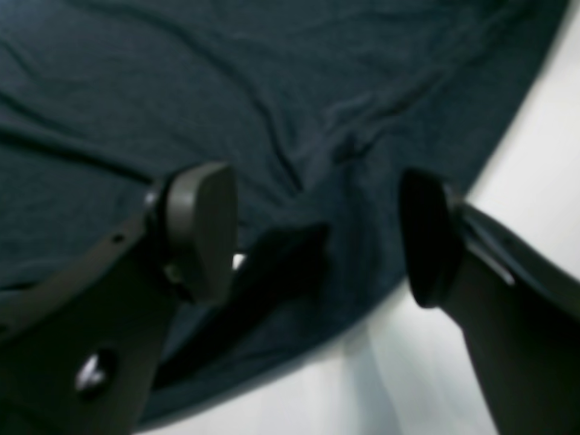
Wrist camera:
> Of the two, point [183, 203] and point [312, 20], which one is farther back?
Point [312, 20].
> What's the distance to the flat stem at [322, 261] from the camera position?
I can't spot any flat stem.
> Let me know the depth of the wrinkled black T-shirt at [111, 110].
21.3 cm.
